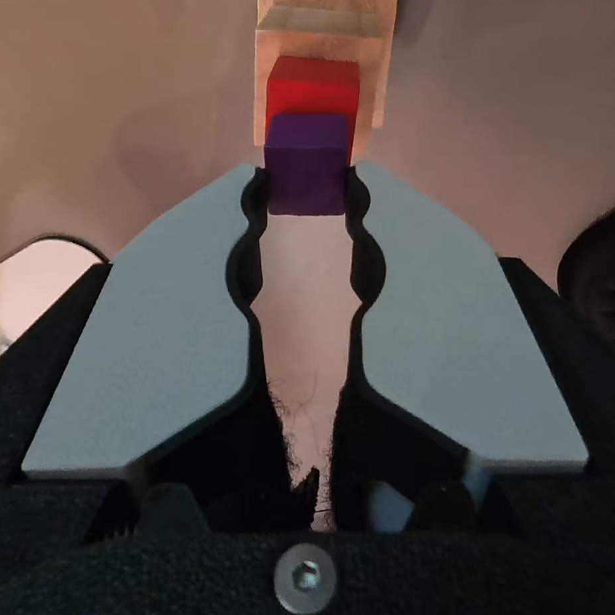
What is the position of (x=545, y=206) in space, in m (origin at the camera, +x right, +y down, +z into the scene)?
(0.126, -0.057, 0.279)

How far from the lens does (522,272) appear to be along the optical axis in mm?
92

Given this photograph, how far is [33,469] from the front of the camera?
0.224 feet

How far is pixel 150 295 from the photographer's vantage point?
89mm

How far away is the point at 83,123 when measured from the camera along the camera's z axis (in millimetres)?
265

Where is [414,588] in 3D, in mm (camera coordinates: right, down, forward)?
(10, 24, 55)

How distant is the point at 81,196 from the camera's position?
0.30 meters

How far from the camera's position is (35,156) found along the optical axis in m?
0.28

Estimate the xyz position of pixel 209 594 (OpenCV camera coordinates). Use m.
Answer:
(-0.009, 0.025, 0.055)

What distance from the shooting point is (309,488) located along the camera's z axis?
0.46 meters

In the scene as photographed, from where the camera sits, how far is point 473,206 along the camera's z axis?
0.28m

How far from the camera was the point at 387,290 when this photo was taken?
3.52 inches
